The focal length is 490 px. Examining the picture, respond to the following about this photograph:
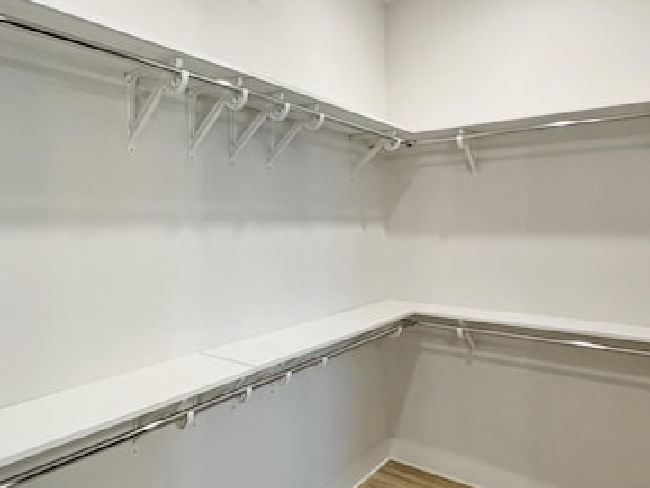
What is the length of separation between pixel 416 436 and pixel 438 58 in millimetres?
2136

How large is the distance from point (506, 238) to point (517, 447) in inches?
42.1

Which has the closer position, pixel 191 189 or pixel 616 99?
pixel 191 189

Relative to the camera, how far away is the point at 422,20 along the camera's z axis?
2909 mm

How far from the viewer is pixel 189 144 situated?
1.67 meters

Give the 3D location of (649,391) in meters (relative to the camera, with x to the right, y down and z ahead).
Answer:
(1.39, 0.66, 2.47)

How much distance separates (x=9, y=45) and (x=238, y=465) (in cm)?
165

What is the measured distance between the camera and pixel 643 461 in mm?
2474

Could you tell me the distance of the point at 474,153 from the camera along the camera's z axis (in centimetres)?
279

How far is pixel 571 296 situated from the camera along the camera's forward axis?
258cm

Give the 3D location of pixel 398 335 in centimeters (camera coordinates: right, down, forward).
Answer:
(40, 55, 303)

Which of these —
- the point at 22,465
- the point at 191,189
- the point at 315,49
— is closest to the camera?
the point at 22,465

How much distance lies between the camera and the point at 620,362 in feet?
8.26

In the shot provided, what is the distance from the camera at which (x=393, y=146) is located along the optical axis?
2.65 meters

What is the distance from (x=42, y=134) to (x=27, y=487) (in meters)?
0.95

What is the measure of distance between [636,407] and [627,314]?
0.42m

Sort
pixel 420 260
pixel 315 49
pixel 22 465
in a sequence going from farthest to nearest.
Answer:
1. pixel 420 260
2. pixel 315 49
3. pixel 22 465

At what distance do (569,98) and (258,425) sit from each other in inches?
81.6

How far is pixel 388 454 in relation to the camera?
10.0 ft

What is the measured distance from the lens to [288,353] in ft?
5.63

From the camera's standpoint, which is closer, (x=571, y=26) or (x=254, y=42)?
(x=254, y=42)

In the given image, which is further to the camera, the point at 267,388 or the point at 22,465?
the point at 267,388

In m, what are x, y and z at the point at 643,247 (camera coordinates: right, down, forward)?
(1.35, 0.02, 2.44)
